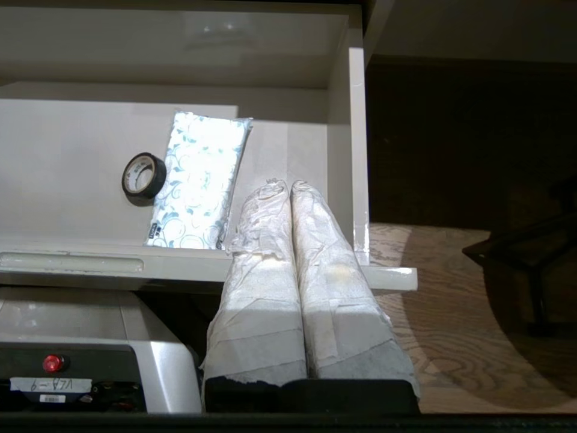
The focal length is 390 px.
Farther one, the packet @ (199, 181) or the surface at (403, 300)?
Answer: the surface at (403, 300)
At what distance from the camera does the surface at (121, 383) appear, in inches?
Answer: about 23.1 in
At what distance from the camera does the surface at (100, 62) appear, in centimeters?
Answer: about 50.9 cm
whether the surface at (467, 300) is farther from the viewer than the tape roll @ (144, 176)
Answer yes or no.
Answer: yes
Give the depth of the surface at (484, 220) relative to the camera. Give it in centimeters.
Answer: about 95.7 cm
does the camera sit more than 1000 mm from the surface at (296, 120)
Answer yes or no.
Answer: no
